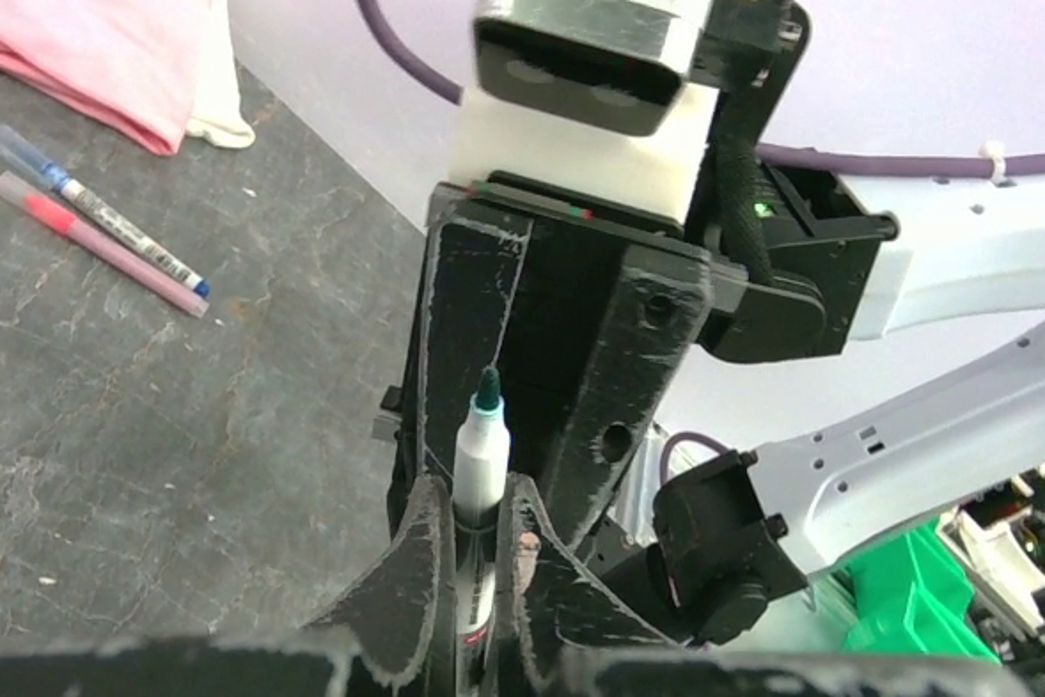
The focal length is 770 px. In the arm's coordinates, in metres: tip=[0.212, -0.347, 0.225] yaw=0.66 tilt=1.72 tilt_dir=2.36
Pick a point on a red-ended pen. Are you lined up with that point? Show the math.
Red-ended pen: at (11, 187)
Spot straight below the gripper: below the picture
Offset right in the picture ≈ -0.158 m
Offset up in the picture ≈ 0.269 m
Picture right, in the arm's axes = (cos(yaw), sin(yaw)) = (cos(0.66), sin(0.66)) = (0.790, 0.613)
Picture up, in the arm's axes = (-sin(yaw), cos(yaw)) = (-0.613, 0.790)
Move = offset right × picture right + offset up × picture up = -0.158 × (0.790, 0.613) + 0.269 × (-0.613, 0.790) = (-0.290, 0.116) m
Target = tip + move = (0.212, -0.347) + (-0.290, 0.116) = (-0.078, -0.231) m
Length of the move = √((-0.290)² + 0.116²) = 0.312 m
Lined up (within 0.02 m)? 0.312 ≥ 0.02, so no
